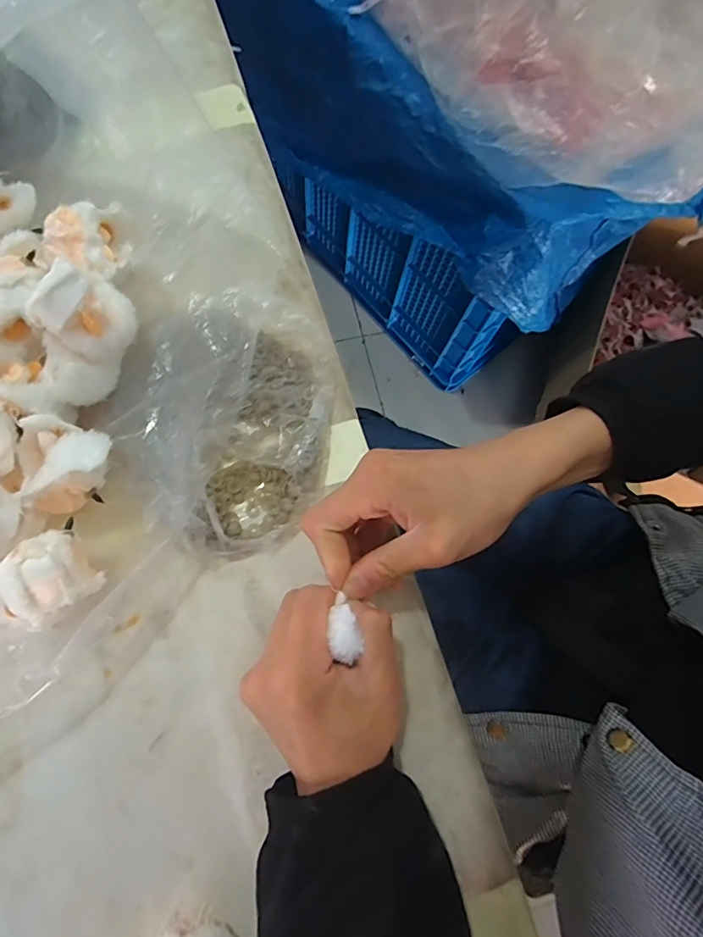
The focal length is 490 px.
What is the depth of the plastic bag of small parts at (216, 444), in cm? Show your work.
Opposite edges: (212, 303), (212, 550)
Physical span ≈ 16.5 cm
Span in the image = 550 − 303 = 247 px
Depth = focal length × physical span / span in the image = 490 × 16.5 / 247 = 32.7 cm
